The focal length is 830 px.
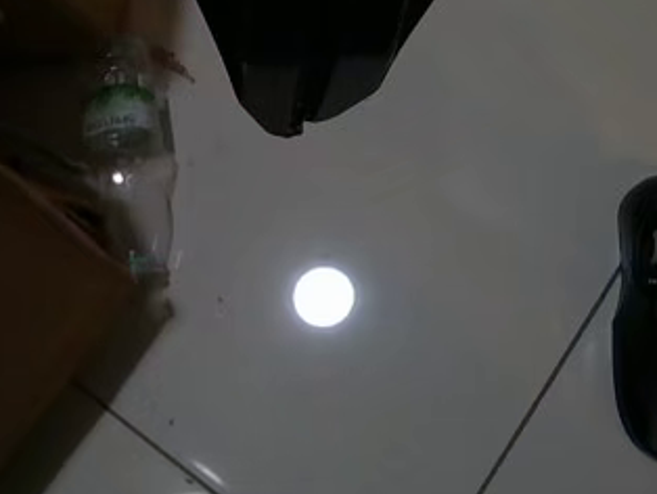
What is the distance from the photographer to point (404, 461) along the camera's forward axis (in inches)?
24.41

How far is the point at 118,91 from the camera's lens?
0.664 metres

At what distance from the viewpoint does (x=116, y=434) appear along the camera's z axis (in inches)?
25.51

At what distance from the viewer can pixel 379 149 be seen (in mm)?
666

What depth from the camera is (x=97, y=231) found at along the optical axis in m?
0.646

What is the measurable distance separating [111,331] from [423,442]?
256 millimetres

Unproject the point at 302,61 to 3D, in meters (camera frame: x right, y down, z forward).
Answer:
(-0.003, -0.018, 0.080)

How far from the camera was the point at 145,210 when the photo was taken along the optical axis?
668mm

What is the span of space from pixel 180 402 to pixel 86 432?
82 mm

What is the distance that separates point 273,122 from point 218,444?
57.0 cm

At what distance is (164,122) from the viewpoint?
689mm

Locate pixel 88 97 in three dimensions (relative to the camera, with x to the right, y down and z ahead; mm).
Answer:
(-205, -128, 692)

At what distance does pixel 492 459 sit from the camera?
61.4 centimetres

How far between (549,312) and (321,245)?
174 mm

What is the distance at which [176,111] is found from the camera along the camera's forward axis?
0.690m

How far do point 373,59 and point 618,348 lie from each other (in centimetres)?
57.8

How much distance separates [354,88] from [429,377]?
0.559 m

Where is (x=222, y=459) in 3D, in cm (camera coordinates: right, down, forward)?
(-8.1, 16.1, 63.3)
